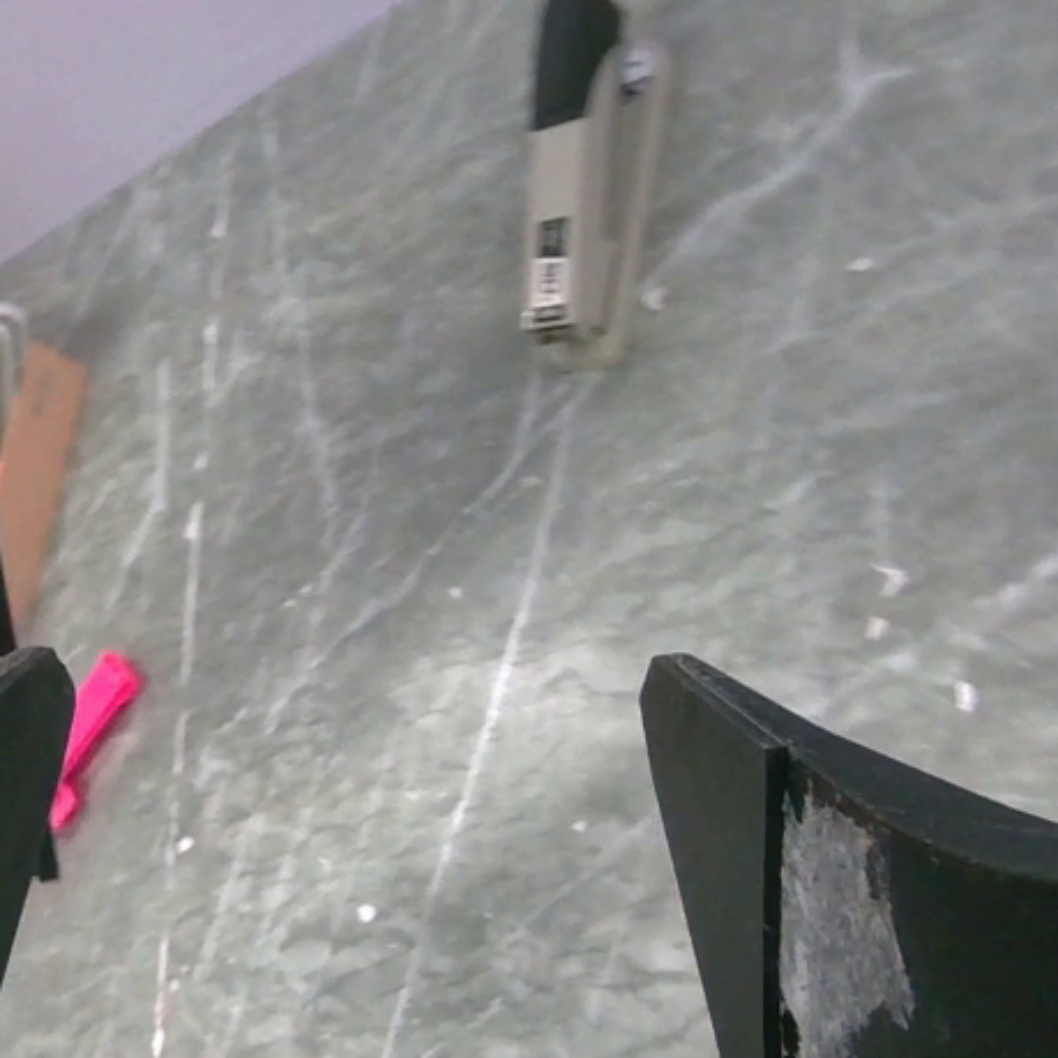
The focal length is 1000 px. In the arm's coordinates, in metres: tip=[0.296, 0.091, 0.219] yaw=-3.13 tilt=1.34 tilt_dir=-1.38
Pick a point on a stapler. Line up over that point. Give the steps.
Stapler: pixel (602, 86)
Where the gripper would land: (792, 830)
Offset right in the image ≈ -0.014 m
Offset up in the image ≈ 0.276 m
Image right, in the arm's axes = (cos(yaw), sin(yaw)) = (cos(-3.13), sin(-3.13)) = (-1.000, -0.012)
Image up, in the arm's axes = (-sin(yaw), cos(yaw)) = (0.012, -1.000)
Move = offset right · image right + offset up · image up = -0.014 · (-1.000, -0.012) + 0.276 · (0.012, -1.000) = (0.017, -0.276) m
Target = tip + move = (0.296, 0.091) + (0.017, -0.276) = (0.313, -0.185) m
Length of the move = √(0.017² + (-0.276)²) = 0.277 m
Lined up already (within 0.02 m)? 0.277 ≥ 0.02, so no
